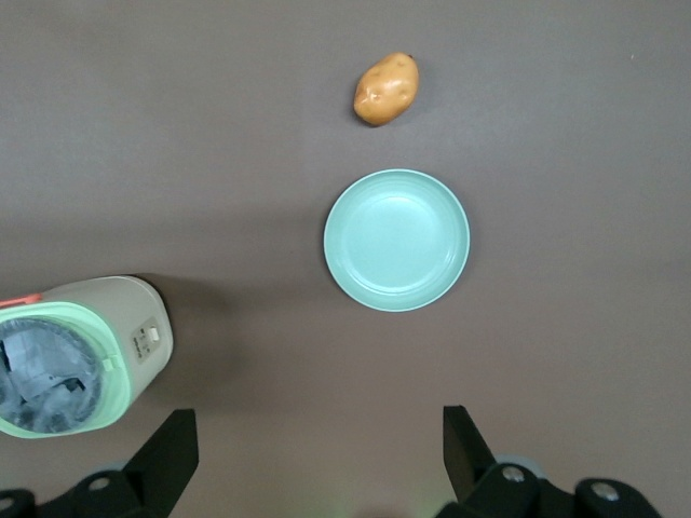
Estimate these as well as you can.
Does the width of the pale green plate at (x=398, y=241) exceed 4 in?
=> yes
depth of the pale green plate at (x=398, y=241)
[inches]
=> 23 in
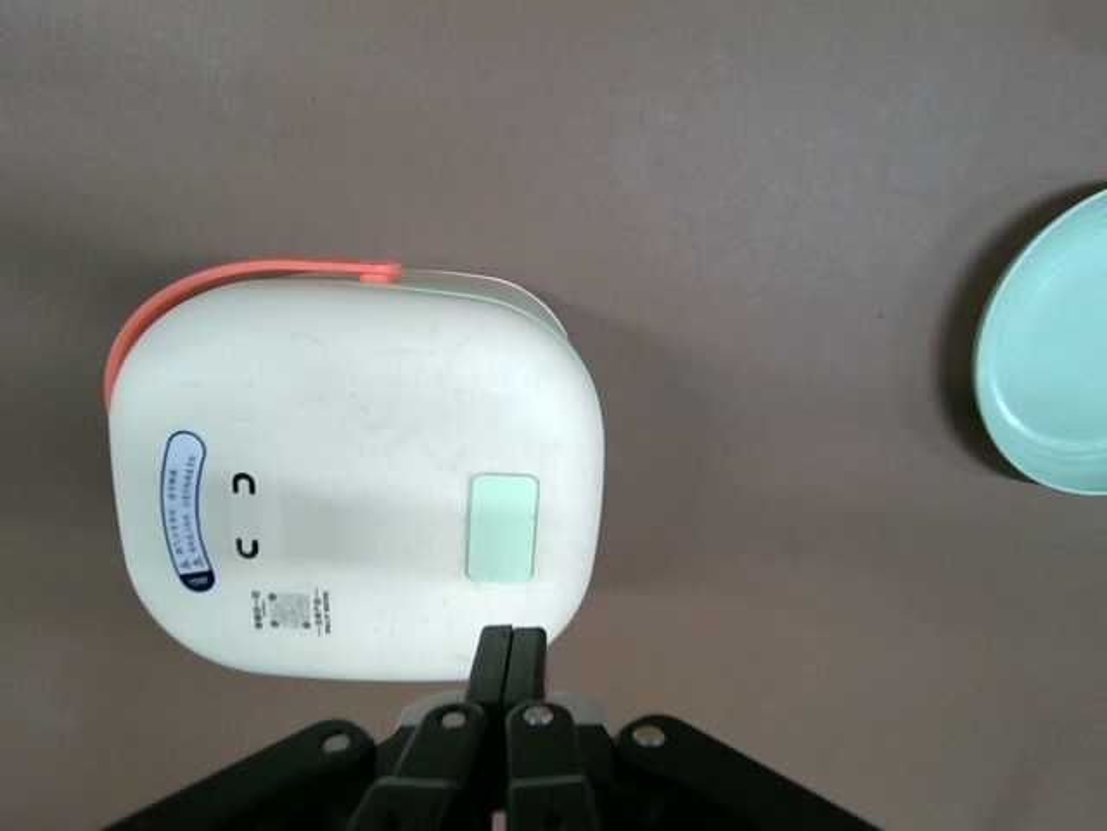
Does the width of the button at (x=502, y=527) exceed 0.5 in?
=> yes
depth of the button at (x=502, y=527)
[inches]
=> 10 in
